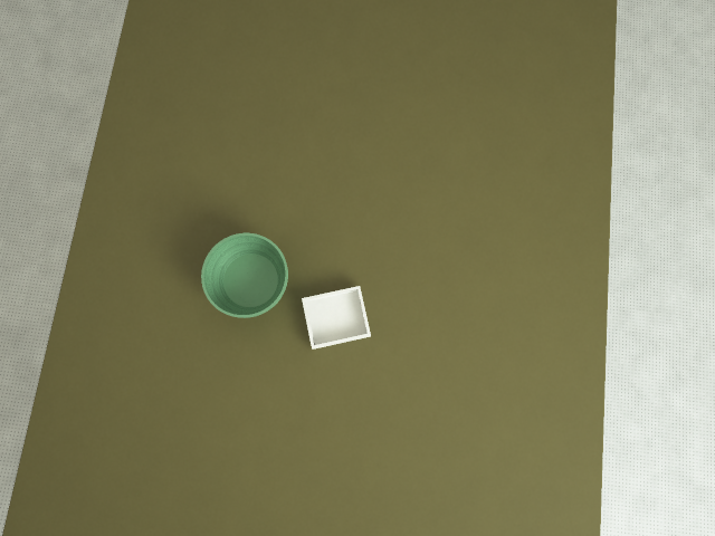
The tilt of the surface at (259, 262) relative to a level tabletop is 1°.
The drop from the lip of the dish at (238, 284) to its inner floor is 1.7 inches.
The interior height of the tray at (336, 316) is 0.6 inches.
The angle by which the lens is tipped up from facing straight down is 11°.
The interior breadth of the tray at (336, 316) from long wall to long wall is 2.4 inches.
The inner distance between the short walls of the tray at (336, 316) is 2.9 inches.
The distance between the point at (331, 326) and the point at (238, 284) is 5.6 inches.
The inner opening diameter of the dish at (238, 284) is 4.2 inches.
